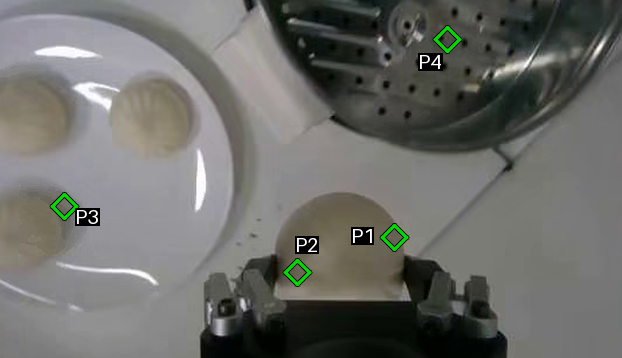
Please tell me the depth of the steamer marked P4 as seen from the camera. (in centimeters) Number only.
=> 33.1
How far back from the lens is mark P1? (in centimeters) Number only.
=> 23.4
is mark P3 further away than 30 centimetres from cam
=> Yes.
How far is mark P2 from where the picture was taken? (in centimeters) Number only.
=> 23.0
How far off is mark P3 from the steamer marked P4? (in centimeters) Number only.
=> 43.3
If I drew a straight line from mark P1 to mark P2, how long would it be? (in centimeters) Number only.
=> 6.2
